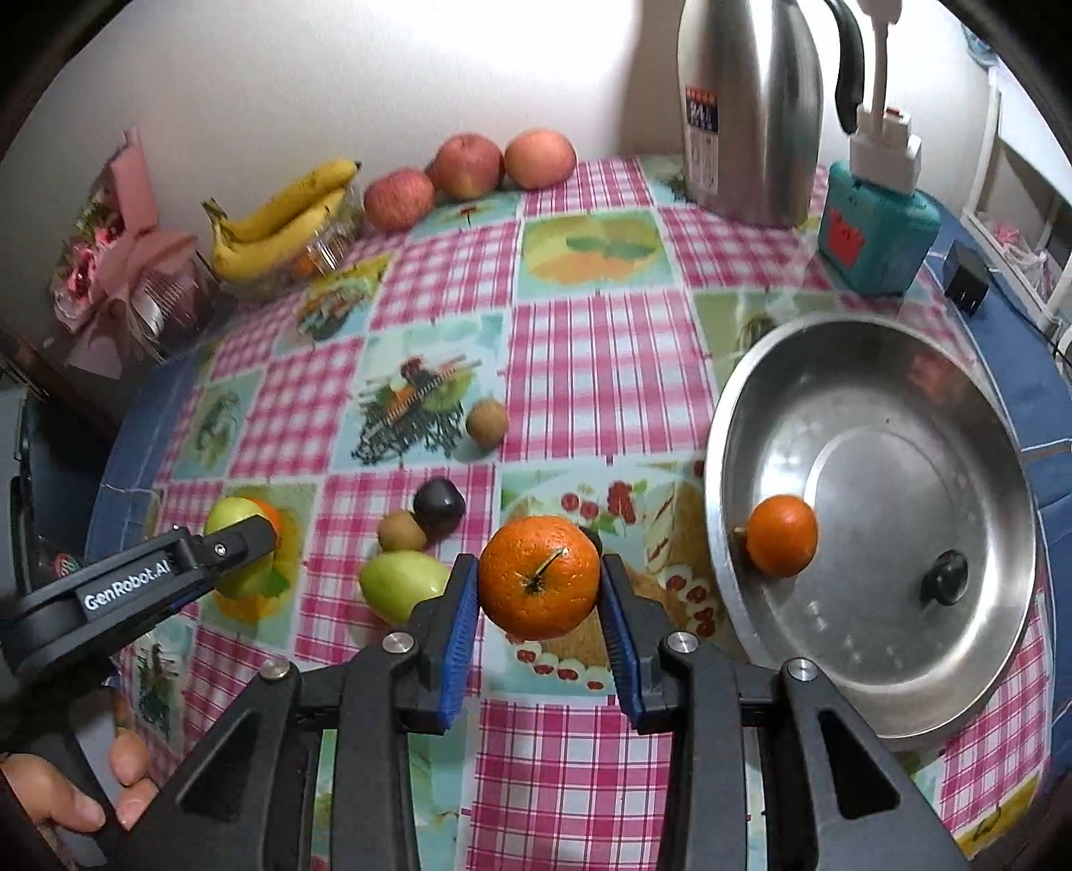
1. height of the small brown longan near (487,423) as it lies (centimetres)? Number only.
2.2
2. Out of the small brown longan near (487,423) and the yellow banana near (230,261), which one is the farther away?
yellow banana
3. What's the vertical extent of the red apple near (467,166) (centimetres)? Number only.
6.2
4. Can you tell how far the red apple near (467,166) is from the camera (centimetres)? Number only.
32.9
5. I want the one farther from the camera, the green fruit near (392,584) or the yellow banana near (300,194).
yellow banana
